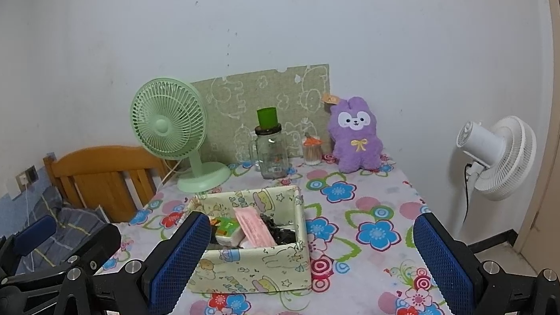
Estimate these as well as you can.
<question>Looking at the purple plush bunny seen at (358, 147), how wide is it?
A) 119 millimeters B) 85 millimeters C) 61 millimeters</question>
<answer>A</answer>
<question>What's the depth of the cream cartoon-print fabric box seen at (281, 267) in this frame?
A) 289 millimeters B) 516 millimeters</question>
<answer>A</answer>
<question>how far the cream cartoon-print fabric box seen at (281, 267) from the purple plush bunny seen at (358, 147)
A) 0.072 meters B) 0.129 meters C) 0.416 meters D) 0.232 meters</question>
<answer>C</answer>
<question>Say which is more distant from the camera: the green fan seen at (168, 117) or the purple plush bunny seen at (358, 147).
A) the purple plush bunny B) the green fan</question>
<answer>A</answer>
